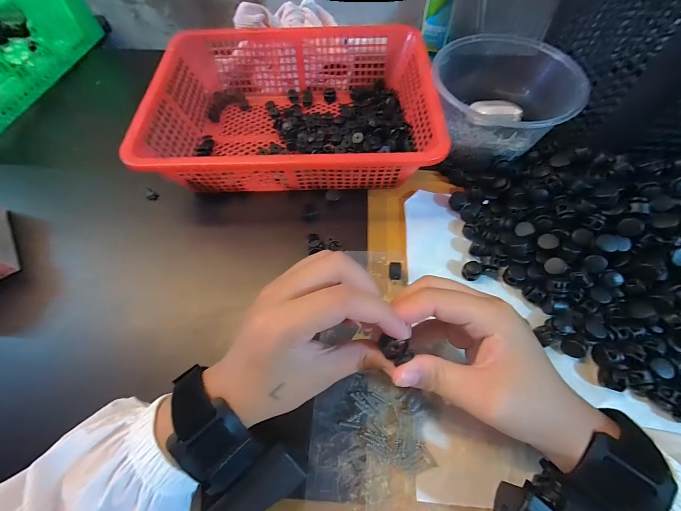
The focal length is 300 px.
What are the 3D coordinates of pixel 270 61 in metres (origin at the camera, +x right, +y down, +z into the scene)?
(-0.091, -0.251, 0.386)

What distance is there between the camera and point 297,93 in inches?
15.89

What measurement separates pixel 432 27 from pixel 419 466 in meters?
0.496

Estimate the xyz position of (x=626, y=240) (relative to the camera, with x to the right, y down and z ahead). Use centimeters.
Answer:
(24.8, -1.3, 25.9)

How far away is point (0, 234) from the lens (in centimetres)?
30.1

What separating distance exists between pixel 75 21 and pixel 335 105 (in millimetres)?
436

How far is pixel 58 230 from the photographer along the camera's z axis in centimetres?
46.8

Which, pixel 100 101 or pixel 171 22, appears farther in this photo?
pixel 171 22

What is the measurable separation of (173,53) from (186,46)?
0.022 meters

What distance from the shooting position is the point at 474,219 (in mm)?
301

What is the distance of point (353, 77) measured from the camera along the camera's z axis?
402 millimetres

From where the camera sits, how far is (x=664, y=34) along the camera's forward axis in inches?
8.84

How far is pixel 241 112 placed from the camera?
396mm

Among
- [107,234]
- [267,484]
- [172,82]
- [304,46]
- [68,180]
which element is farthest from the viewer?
[107,234]

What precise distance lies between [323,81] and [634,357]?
1.442 ft

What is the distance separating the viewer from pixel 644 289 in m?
0.246

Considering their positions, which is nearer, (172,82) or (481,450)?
(481,450)

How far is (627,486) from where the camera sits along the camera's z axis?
0.154 meters

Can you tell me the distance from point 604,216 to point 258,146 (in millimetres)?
364

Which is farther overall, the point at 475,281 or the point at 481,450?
the point at 475,281

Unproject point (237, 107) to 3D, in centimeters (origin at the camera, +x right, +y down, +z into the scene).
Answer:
(-13.8, -19.9, 39.9)

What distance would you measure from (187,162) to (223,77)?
0.620ft

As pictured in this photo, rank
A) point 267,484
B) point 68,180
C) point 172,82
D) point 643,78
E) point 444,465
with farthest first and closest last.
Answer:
point 68,180
point 172,82
point 643,78
point 444,465
point 267,484
